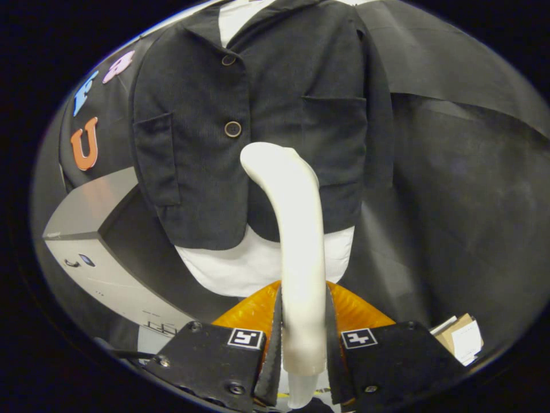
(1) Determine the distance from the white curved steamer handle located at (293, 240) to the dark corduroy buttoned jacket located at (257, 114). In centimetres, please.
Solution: Approximately 16.1 centimetres
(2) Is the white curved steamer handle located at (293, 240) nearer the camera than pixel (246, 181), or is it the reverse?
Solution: The white curved steamer handle located at (293, 240)
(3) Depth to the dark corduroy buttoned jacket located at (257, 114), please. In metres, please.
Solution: Approximately 0.183 metres
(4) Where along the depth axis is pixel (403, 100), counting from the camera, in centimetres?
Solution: Approximately 31.6 centimetres
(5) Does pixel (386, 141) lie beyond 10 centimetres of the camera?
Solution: Yes
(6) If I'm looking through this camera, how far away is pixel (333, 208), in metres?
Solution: Approximately 0.253 metres
